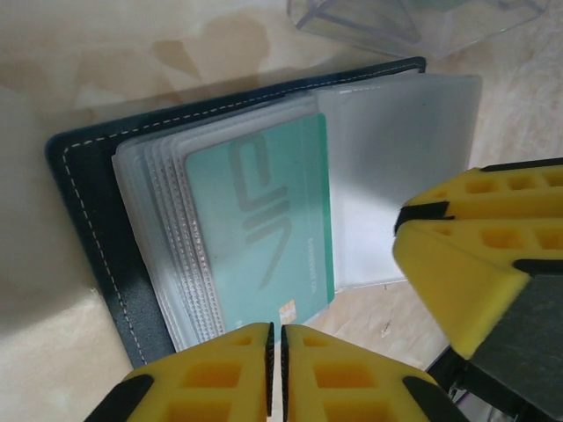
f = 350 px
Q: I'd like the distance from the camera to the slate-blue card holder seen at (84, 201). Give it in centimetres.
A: about 8.7 centimetres
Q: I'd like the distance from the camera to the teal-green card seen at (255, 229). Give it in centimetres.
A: about 11.5 centimetres
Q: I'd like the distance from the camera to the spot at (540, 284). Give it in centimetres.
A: about 8.1 centimetres
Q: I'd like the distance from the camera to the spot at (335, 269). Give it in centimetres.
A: about 16.1 centimetres
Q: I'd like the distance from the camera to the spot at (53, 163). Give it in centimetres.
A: about 8.2 centimetres
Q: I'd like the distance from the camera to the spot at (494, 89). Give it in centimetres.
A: about 25.1 centimetres
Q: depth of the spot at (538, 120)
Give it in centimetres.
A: about 34.9 centimetres
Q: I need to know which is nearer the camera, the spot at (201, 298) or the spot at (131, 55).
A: the spot at (131, 55)
